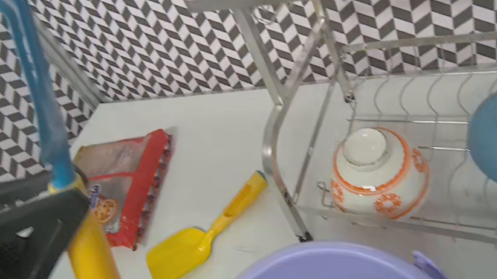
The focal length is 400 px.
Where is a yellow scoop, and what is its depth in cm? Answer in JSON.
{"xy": [190, 244], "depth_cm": 55.4}
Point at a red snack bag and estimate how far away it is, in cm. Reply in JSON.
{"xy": [135, 187], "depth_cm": 65.0}
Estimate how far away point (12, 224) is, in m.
0.208
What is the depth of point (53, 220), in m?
0.218
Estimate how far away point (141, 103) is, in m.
0.859
